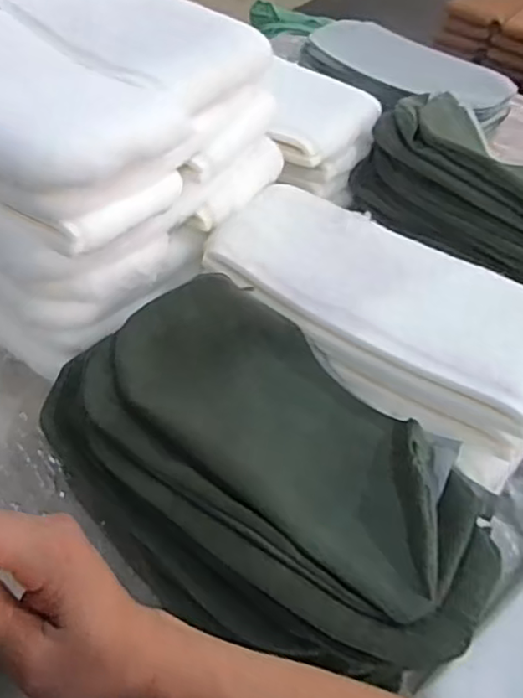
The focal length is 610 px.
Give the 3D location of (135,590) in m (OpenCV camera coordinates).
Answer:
(-0.159, 0.277, 0.755)

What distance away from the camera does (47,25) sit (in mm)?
769

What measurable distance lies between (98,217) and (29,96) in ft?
0.541

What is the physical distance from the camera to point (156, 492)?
707mm

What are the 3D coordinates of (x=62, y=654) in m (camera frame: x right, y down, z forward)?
(-0.103, 0.149, 0.317)

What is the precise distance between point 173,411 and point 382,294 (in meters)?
0.318

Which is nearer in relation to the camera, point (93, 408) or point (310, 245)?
point (93, 408)

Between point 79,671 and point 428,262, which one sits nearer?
point 79,671

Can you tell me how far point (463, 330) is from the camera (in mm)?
827

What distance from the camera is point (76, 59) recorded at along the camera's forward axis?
2.359 feet

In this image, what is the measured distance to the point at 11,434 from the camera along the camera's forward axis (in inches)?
32.49

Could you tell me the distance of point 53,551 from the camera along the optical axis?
1.064 ft

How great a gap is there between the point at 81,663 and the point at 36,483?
519 mm

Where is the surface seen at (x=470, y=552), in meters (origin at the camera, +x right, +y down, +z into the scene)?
(0.195, 0.194, 0.723)

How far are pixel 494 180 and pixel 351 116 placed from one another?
0.856 feet

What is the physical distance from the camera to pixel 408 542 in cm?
71.4

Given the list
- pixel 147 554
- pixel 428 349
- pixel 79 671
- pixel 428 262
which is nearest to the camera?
pixel 79 671

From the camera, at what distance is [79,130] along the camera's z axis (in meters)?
0.572

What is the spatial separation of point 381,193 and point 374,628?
2.368 ft

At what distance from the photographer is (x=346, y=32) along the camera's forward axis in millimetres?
1531

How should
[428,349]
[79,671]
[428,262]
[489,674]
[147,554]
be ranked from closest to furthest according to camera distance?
1. [79,671]
2. [147,554]
3. [428,349]
4. [428,262]
5. [489,674]

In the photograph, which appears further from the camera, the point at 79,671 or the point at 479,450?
the point at 479,450

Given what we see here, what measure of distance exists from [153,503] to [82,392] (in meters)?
0.174
